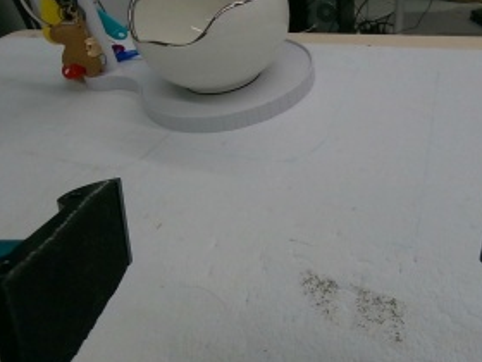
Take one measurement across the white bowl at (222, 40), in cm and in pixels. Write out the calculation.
Real span ≈ 12.7 cm
Edges: (131, 31), (286, 31)
Span in the image = 286 - 131 = 155 px
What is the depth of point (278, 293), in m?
0.187
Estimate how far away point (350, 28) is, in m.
1.805
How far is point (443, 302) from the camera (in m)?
0.171
